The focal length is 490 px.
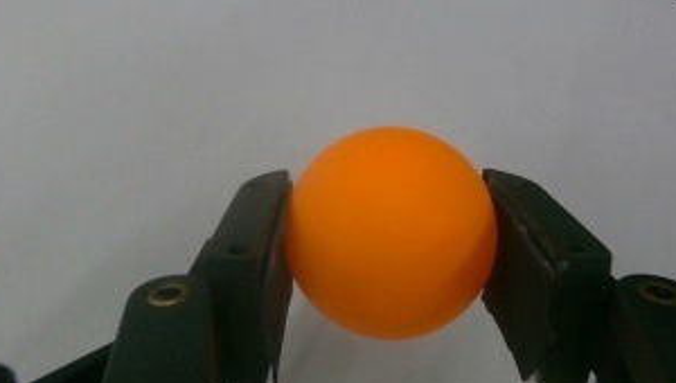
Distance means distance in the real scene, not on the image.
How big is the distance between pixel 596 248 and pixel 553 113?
0.156 metres

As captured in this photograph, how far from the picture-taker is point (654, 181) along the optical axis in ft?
0.641

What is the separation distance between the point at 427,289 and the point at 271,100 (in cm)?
12.8

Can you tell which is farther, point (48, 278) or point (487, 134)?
point (487, 134)

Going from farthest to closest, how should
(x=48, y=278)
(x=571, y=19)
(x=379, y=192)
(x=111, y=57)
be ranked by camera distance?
1. (x=571, y=19)
2. (x=111, y=57)
3. (x=48, y=278)
4. (x=379, y=192)

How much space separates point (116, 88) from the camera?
0.585 ft

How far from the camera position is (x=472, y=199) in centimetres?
7.7

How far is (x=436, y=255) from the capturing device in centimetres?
7.2

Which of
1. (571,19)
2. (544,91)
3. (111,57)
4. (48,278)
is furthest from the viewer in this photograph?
(571,19)

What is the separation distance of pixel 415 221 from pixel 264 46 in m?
0.154

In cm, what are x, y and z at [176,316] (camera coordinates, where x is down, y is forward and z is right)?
(1.6, 6.3, -2.1)

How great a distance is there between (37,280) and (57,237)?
0.014 metres

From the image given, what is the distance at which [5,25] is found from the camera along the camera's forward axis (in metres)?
0.187

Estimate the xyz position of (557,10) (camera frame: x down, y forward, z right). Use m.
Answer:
(-0.095, 0.252, 0.114)

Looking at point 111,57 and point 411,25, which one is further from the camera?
point 411,25

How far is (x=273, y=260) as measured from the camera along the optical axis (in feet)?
0.263

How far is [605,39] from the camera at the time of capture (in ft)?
0.801

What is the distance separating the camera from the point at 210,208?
0.157 metres

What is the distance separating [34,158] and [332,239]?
0.129 meters

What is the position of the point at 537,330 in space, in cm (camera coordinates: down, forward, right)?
(2.1, 7.4, 3.0)

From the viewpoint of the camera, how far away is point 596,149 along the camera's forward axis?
0.656 ft

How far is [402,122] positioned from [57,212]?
4.84 inches

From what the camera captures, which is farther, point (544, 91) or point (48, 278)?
point (544, 91)
